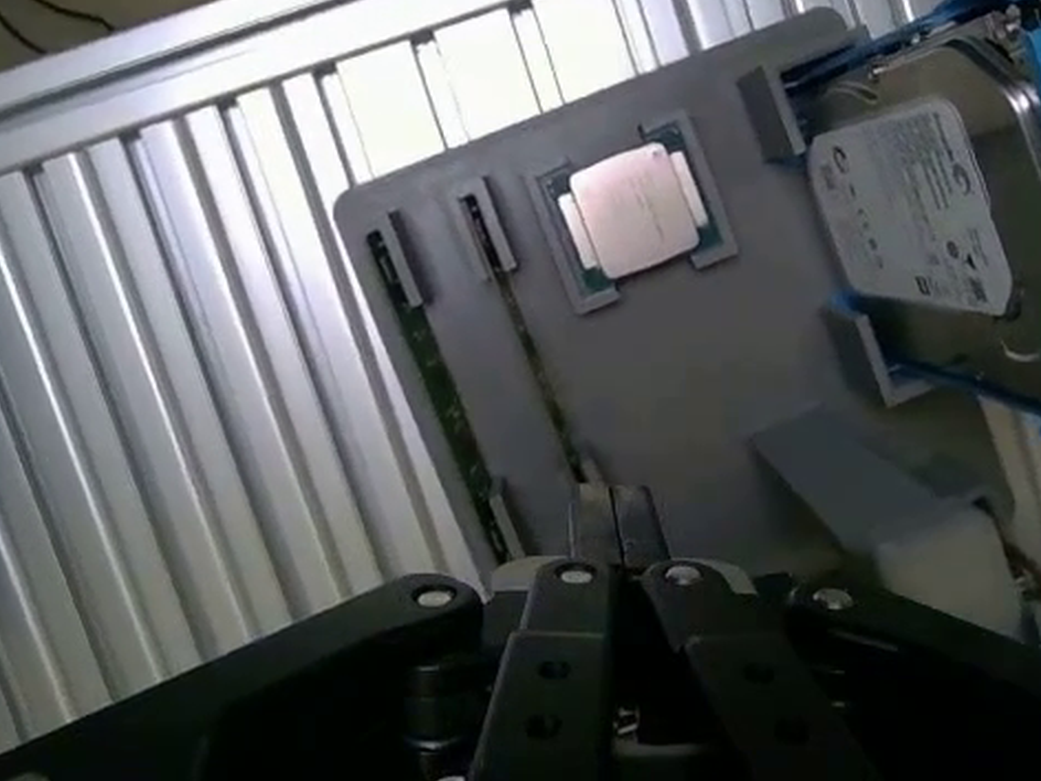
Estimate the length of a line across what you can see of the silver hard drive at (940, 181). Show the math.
True size ~ 9.8 cm
Opposite edges: (886, 60), (1038, 402)
Apparent size = sqrt((1038 - 886)**2 + (402 - 60)**2) = 374 px
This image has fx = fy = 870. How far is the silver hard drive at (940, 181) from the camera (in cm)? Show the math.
Depth = focal length * true size / apparent size = 870 * 9.8 / 374 = 22.8 cm
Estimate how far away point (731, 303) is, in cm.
33.0
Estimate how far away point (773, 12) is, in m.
0.333
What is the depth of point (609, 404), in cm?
33.1
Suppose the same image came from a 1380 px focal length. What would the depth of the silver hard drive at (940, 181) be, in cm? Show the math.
Depth = focal length * true size / apparent size = 1380 * 9.8 / 374 = 36.2 cm
